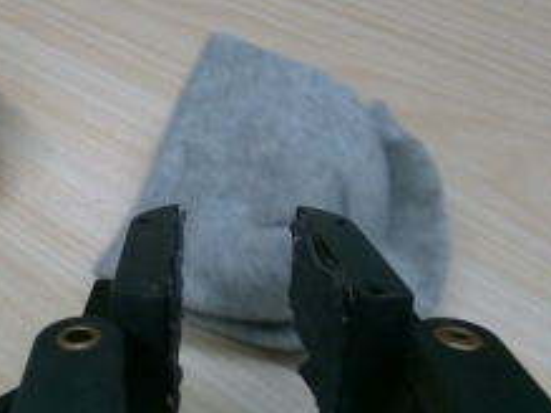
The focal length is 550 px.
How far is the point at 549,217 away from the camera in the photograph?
180 millimetres

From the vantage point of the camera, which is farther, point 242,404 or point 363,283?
point 242,404

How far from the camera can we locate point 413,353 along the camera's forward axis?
0.073m

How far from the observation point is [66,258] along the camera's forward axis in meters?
0.150

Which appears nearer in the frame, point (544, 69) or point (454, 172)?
point (454, 172)

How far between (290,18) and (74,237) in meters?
0.128

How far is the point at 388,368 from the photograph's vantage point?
77 millimetres

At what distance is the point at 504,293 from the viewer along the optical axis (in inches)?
6.38

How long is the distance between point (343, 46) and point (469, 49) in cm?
4.8

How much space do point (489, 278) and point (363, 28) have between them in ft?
0.367

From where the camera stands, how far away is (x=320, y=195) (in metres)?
0.113

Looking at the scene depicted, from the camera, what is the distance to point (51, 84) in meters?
0.189

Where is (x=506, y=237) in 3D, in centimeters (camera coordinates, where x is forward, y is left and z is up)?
(17.3, -6.7, -0.9)

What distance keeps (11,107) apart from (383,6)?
0.154 m

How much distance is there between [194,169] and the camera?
0.422 ft

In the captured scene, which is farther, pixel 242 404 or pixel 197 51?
pixel 197 51

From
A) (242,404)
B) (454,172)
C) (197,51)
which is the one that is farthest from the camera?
(197,51)

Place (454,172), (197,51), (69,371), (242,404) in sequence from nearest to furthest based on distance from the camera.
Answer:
(69,371)
(242,404)
(454,172)
(197,51)

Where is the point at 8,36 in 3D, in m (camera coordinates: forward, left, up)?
(0.202, 0.104, 0.067)

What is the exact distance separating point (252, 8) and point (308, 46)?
3.1cm

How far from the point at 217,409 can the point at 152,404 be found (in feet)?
0.205

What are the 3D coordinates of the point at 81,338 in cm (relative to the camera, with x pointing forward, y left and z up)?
(6.8, 2.5, -1.7)

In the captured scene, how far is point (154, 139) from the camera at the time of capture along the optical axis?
0.588 ft
